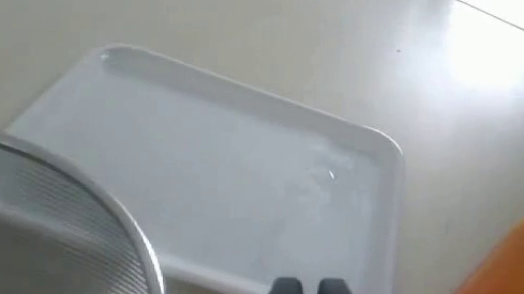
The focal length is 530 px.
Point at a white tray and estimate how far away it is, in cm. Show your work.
Pixel: (193, 175)
Edge pixels: (20, 115), (396, 245)
Size in pixels = √((396 − 20)² + (245 − 115)²) = 398 px
Actual size ≈ 26.8 cm
Depth = focal length × actual size / size in pixels = 530 × 26.8 / 398 = 35.7 cm
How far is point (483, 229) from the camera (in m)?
0.394
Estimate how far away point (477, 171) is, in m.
0.442
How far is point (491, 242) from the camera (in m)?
0.386
